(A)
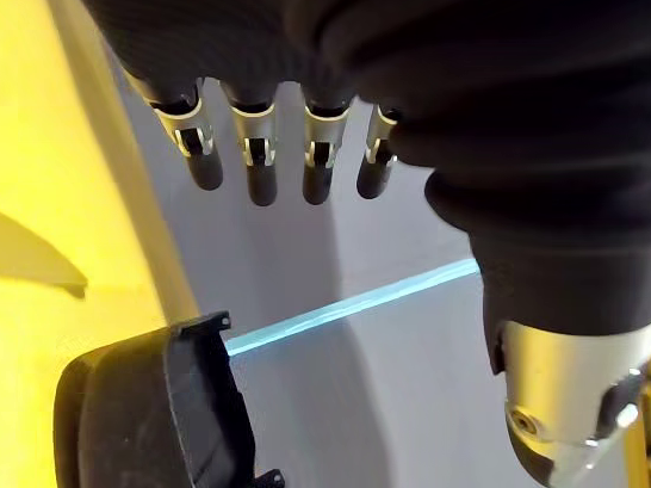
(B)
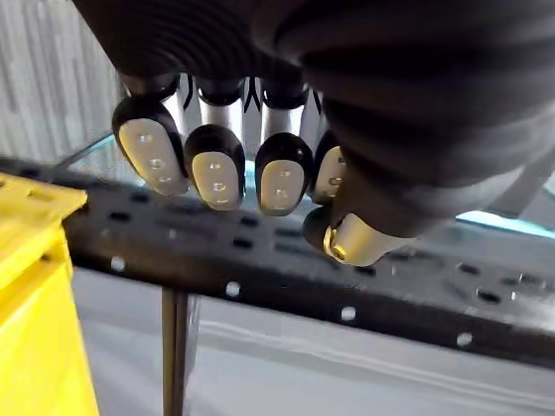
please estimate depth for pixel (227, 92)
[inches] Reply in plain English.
It's 4.4 inches away.
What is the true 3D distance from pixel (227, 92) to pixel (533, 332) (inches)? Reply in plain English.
6.6 inches
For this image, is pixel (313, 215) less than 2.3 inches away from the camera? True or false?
False.
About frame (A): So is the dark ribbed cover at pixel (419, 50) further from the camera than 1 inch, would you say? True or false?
True.
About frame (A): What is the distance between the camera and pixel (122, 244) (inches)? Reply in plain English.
The camera is 11.2 inches from pixel (122, 244).
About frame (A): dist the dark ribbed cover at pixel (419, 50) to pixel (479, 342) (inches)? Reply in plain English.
41.9 inches or so.
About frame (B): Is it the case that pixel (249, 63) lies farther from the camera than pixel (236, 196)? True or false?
False.
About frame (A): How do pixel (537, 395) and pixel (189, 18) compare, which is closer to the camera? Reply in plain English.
It's pixel (189, 18).
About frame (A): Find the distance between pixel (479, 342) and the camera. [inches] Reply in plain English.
The depth is 38.8 inches.
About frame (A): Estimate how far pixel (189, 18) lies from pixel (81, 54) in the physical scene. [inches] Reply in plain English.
Roughly 14.5 inches in a straight line.
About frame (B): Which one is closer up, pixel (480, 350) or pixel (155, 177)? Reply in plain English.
It's pixel (155, 177).
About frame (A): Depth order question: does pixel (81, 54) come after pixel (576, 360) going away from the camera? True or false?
True.
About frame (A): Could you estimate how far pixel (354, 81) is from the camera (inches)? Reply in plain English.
It's roughly 2.6 inches from the lens.
